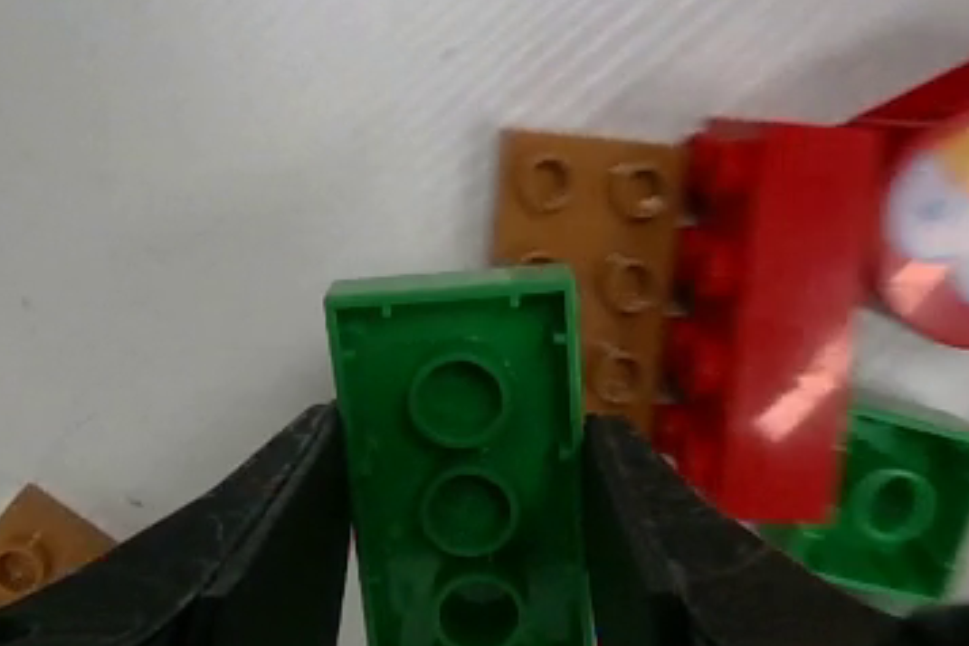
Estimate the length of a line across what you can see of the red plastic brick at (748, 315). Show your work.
True span ≈ 2.8 cm
Opposite edges: (680, 307), (850, 329)
Apparent span = √((850 - 680)² + (329 - 307)²) = 171 px
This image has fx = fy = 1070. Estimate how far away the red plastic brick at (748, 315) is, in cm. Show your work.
Distance = focal length × true span / apparent span = 1070 × 2.8 / 171 = 17.5 cm
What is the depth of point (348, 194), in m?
0.184
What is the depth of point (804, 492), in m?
0.173
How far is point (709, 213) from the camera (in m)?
0.176
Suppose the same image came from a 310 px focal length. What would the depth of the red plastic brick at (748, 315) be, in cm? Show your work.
Distance = focal length × true span / apparent span = 310 × 2.8 / 171 = 5.1 cm
